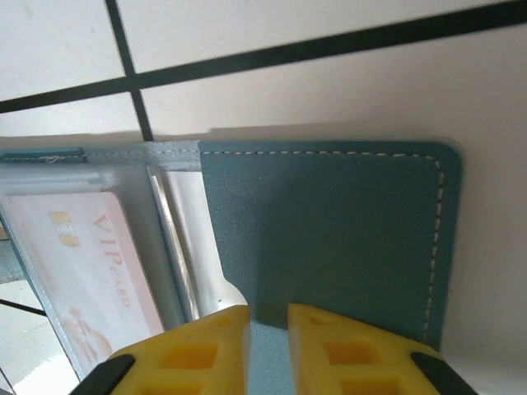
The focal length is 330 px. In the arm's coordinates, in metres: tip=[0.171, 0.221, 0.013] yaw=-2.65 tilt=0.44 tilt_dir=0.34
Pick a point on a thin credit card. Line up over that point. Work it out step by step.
Thin credit card: pixel (72, 238)
Going straight down, the gripper lands at: (270, 320)
Error right in the image ≈ -0.059 m
Error up in the image ≈ 0.021 m
Image right, in the arm's axes = (cos(yaw), sin(yaw)) = (cos(-2.65), sin(-2.65)) = (-0.882, -0.472)
Image up, in the arm's axes = (-sin(yaw), cos(yaw)) = (0.472, -0.882)
Move = error right * image right + error up * image up = -0.059 * (-0.882, -0.472) + 0.021 * (0.472, -0.882) = (0.062, 0.009) m
Goal = tip + move = (0.171, 0.221) + (0.062, 0.009) = (0.233, 0.230) m
Distance to move = sqrt(0.062^2 + 0.009^2) = 0.063 m
Lined up before moving (within 0.02 m)? 0.063 >= 0.02, so no
